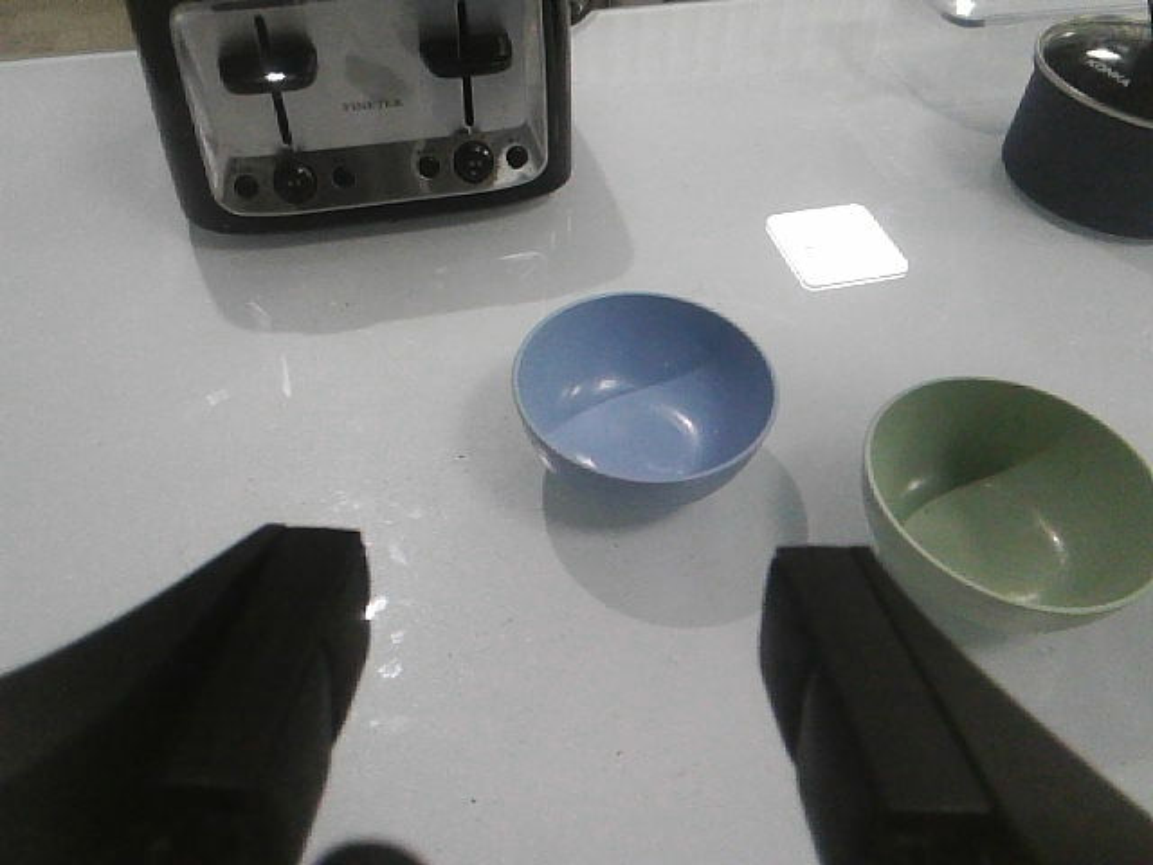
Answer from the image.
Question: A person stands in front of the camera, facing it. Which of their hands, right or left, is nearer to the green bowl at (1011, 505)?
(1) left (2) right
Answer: (1) left

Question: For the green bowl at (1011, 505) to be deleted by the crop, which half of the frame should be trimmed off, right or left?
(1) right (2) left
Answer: (1) right

